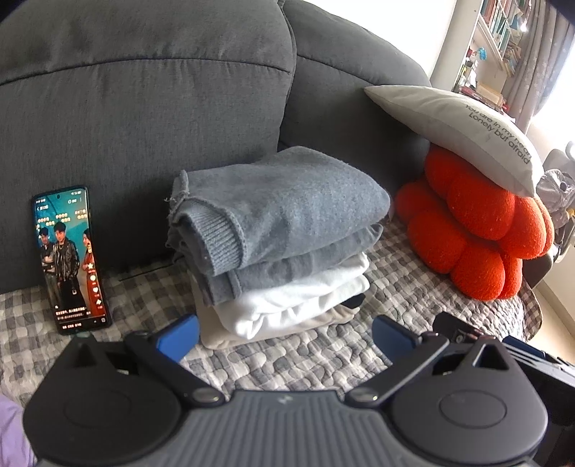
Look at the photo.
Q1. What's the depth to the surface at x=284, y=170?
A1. The camera is 281 millimetres from the surface at x=284, y=170.

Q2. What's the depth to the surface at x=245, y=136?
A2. The camera is 353 millimetres from the surface at x=245, y=136.

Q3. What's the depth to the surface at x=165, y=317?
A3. The camera is 283 millimetres from the surface at x=165, y=317.

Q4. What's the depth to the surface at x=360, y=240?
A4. The camera is 293 millimetres from the surface at x=360, y=240.

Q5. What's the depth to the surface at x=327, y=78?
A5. The camera is 425 millimetres from the surface at x=327, y=78.

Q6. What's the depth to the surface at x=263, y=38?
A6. The camera is 312 millimetres from the surface at x=263, y=38.

